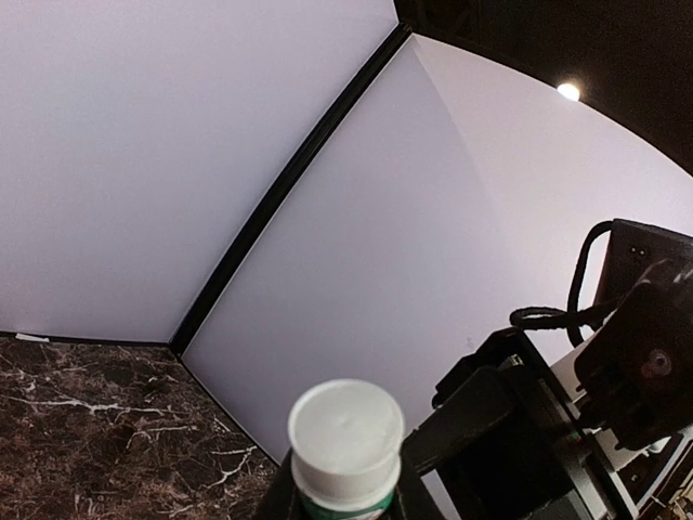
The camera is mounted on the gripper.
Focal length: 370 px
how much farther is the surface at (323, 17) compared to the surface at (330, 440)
It's 54.6 cm farther away.
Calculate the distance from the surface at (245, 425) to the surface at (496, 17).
I'd say 281.9 cm.
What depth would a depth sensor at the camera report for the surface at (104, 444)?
It's roughly 39.0 cm from the lens.
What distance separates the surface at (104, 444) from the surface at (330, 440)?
Best guess: 49.9 cm.
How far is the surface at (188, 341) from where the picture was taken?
Somewhere near 83.2 cm.
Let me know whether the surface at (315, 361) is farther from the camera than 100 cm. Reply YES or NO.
NO
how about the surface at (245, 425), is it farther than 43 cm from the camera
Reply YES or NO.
YES
